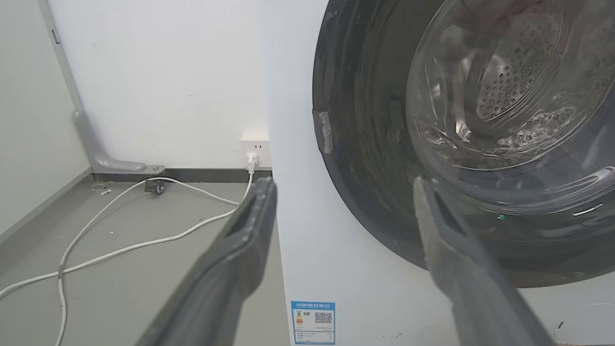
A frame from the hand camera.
the surface at (336, 36) / the surface at (70, 3) distance (cm) = 96
the surface at (292, 35) observed depth (cm) = 34
the surface at (336, 36) camera depth (cm) = 31
distance between the surface at (102, 254) and the surface at (44, 192) (cm) = 26
depth offset the surface at (44, 192) relative to the surface at (382, 57) (cm) = 69
the surface at (70, 3) z-depth (cm) = 96
